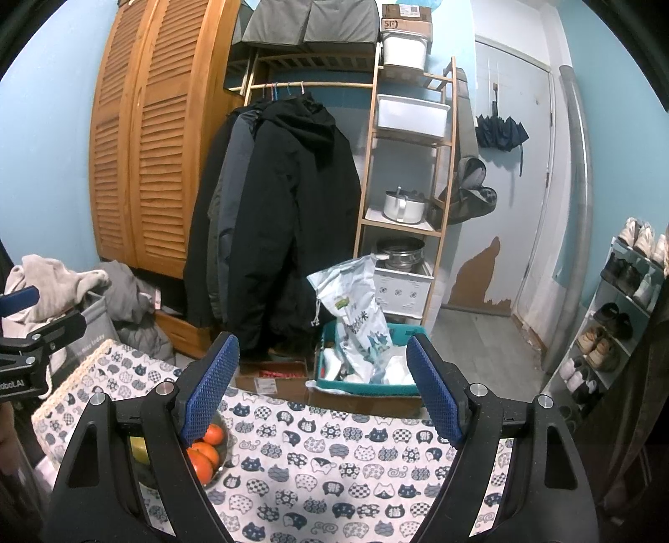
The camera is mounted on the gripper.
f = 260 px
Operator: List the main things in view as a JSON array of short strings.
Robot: ["gripper jaws", "patterned tablecloth", "orange round fruits or vegetables", "hanging jackets", "louvred wooden cabinet", "shelving rack", "pots", "white containers", "teal bin", "plastic bag", "umbrella", "door", "shoe rack", "shoes"]
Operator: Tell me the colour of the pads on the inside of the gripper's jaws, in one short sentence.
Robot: The pads are blue.
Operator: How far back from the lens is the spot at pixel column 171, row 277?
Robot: 105.8 cm.
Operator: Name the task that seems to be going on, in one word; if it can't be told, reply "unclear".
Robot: unclear
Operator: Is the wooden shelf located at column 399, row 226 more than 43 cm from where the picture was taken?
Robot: Yep.
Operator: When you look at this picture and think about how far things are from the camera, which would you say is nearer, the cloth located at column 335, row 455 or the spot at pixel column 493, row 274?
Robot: The cloth located at column 335, row 455.
